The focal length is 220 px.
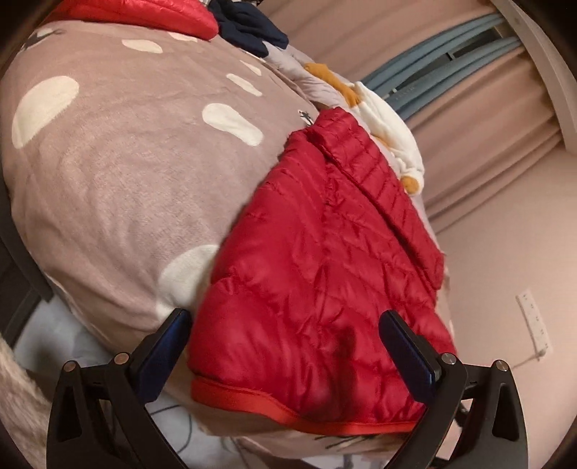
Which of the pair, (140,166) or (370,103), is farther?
(370,103)

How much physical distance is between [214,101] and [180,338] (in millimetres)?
229

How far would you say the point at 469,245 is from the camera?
118.3 cm

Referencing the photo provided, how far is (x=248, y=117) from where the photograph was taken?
233 millimetres

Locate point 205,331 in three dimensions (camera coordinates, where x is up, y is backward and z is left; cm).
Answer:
(-3.5, -8.4, 3.4)

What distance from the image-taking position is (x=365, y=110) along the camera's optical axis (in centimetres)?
69.1

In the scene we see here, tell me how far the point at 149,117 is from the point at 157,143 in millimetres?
31

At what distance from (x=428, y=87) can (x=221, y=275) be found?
1619 mm

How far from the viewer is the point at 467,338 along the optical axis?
0.820m

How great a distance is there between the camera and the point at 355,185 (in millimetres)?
277

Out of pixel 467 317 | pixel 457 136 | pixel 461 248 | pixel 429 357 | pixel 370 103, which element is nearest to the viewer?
pixel 429 357

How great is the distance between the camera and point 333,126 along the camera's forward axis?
0.946ft

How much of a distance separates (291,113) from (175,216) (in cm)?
37.3

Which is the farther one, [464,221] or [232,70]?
[464,221]

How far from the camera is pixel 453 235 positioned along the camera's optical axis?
136.6 centimetres

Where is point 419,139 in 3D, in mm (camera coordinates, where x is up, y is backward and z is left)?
(728, -1171, -888)

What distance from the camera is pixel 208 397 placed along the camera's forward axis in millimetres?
69
